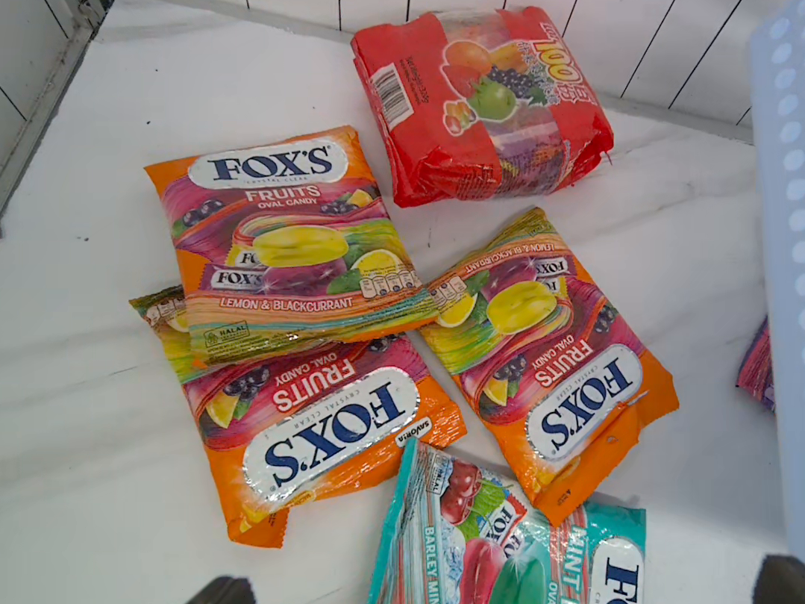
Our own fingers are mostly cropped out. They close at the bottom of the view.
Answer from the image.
Query: In this image, how far are the gripper's fingertips from the marble? Use m.
Result: 0.277 m.
Query: In this image, how far are the gripper's fingertips from the orange candy bag seen at (558, 375)? Use m.
Result: 0.230 m.
Query: In this image, how far are the gripper's fingertips from the red bag seen at (493, 124)? Use m.
Result: 0.298 m.
